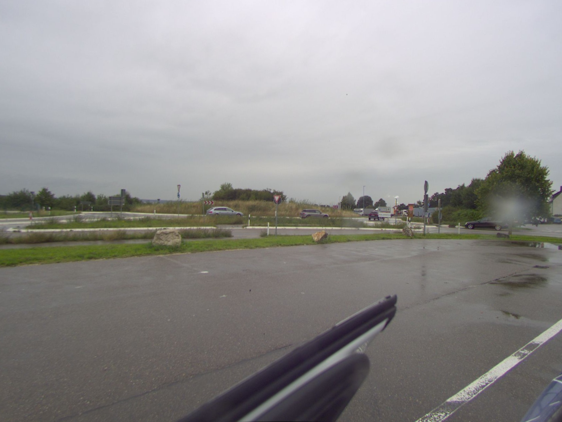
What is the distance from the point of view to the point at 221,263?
8438mm

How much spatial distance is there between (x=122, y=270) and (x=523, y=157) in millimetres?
24813

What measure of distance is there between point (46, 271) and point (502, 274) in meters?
9.81

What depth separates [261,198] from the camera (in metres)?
67.0

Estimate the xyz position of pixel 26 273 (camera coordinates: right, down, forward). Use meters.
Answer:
(-4.97, 1.16, 6.86)

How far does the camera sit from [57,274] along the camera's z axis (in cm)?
685

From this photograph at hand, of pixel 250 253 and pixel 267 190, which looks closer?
pixel 250 253

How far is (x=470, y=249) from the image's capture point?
12.4 metres

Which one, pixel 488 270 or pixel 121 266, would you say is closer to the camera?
pixel 121 266

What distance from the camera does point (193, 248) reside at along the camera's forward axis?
35.5 ft

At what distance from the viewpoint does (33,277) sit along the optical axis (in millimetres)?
6483

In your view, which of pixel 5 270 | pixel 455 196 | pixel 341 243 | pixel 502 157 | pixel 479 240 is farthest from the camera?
pixel 455 196

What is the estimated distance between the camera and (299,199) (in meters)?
73.2

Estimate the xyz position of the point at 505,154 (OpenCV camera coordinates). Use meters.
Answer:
(15.29, -3.69, 23.62)

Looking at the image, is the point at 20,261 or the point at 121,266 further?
the point at 20,261

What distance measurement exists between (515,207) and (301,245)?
1799cm

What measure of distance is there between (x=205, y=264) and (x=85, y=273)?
243 cm

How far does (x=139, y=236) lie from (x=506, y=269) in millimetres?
20373

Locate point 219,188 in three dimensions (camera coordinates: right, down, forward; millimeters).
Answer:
(-12815, -4439, 72705)

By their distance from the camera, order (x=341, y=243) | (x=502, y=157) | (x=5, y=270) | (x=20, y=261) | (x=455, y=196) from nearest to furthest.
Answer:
(x=5, y=270), (x=20, y=261), (x=341, y=243), (x=502, y=157), (x=455, y=196)

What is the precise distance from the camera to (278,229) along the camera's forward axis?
32179 millimetres

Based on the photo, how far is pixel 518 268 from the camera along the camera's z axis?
865cm

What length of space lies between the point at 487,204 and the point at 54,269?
84.3ft
